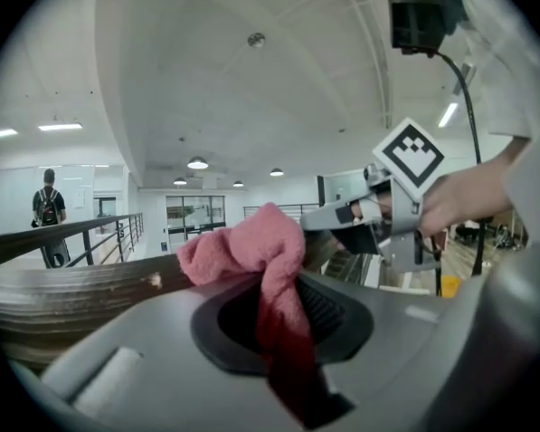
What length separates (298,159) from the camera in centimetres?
548.0

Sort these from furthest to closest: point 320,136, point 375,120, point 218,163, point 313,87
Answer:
point 218,163 → point 320,136 → point 375,120 → point 313,87

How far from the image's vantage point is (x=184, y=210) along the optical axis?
658.2cm

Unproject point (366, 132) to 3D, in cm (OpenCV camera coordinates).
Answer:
(335.9, -283.0, 354.4)

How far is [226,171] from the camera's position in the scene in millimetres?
7230

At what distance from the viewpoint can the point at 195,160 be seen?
288.2 centimetres

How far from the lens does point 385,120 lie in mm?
2836

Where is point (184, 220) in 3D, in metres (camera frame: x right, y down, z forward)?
(-4.555, 0.302, 6.556)

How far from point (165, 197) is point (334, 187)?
8250 mm

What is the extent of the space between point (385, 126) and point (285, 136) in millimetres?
3652

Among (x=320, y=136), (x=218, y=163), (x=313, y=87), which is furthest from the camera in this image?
(x=218, y=163)

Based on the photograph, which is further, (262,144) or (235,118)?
(262,144)

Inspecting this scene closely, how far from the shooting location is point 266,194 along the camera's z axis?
751.9cm

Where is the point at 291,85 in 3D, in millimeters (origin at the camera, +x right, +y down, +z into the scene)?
(461, -2837, 2174)

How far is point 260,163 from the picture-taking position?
271.42 inches

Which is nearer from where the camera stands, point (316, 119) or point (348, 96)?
point (348, 96)

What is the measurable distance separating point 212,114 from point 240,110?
2.596 feet

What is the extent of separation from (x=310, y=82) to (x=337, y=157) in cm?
298.1

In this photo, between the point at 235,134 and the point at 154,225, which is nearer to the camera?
the point at 235,134

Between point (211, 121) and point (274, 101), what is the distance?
1.919m

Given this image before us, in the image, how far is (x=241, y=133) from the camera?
159.77 inches

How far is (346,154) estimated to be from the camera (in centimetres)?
418.9

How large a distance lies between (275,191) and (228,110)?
15.265 ft
